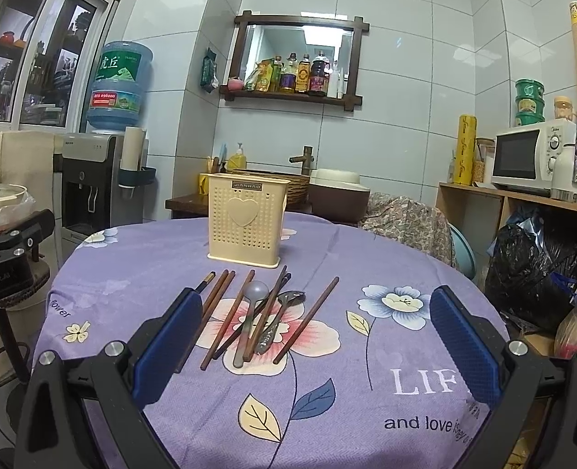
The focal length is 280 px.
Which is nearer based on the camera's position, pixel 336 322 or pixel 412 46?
pixel 336 322

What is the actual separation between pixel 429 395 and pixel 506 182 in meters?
1.048

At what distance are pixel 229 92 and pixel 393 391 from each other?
1512mm

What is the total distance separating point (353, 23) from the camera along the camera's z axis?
1.195 m

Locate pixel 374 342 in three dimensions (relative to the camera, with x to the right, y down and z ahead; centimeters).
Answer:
(9.6, 12.7, 29.9)

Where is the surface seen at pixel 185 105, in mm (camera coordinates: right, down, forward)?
(-476, -560, 1105)

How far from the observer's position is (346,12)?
1217 mm

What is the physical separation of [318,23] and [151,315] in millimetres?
1579

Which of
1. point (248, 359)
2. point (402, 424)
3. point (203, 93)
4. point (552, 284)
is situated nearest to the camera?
point (402, 424)

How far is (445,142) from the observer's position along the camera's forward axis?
51.93 inches

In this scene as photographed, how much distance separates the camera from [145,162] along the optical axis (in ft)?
3.766

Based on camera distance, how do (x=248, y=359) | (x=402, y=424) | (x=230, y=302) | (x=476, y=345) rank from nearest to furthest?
1. (x=476, y=345)
2. (x=402, y=424)
3. (x=248, y=359)
4. (x=230, y=302)

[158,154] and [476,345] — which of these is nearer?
[476,345]

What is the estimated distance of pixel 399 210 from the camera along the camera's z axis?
98.7cm

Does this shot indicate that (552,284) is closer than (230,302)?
No

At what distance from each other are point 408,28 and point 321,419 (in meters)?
1.782

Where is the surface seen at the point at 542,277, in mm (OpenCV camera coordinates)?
(687, 143, 529)

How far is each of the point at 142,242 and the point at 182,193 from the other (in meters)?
0.770

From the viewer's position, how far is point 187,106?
112.0 centimetres

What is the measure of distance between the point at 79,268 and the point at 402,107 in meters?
1.534

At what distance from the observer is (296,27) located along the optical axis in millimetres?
1280

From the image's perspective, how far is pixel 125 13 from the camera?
96.0 centimetres

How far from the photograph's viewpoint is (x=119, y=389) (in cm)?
5.5
